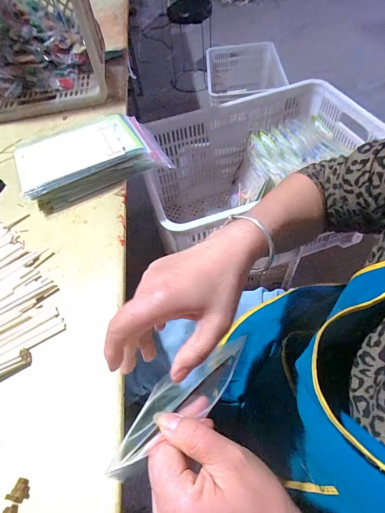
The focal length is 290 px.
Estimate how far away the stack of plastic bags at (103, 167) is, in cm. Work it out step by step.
Edges: (20, 186), (153, 136)
Actual size ≈ 27.1 cm
Size in the image = √((153 − 20)² + (186 − 136)²) = 142 px
Distance = focal length × actual size ÷ size in the image = 290 × 27.1 ÷ 142 = 55.3 cm
